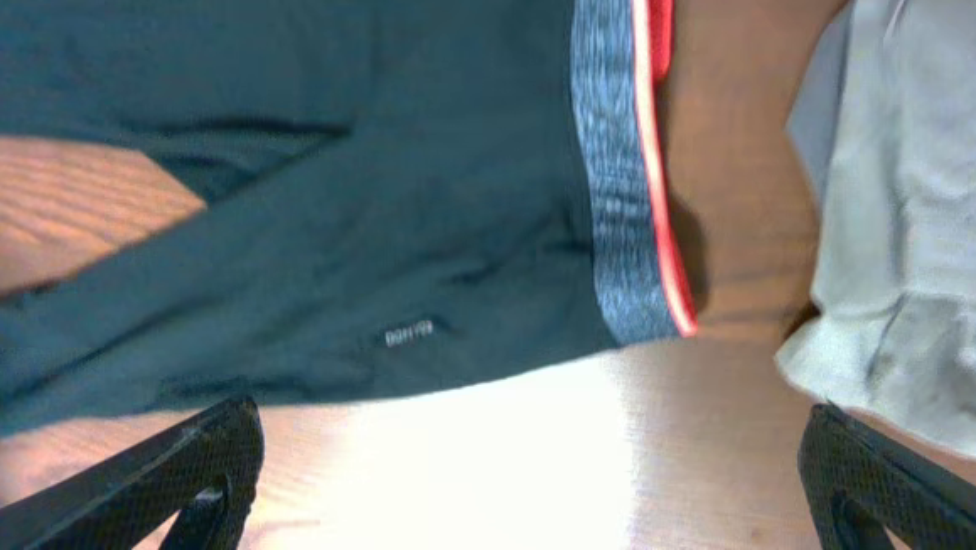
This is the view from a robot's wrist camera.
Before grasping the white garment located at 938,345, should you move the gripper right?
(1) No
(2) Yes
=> 2
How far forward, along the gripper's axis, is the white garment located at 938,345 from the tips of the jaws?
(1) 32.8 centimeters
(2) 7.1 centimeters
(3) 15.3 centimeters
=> 3
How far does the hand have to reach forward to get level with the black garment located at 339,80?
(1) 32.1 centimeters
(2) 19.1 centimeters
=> 1
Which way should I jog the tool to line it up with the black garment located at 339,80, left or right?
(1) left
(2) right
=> 1
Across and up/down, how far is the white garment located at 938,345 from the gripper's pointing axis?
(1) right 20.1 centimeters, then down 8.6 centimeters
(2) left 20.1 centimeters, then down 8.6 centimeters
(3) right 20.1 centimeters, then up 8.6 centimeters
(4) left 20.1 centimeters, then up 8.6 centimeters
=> 1
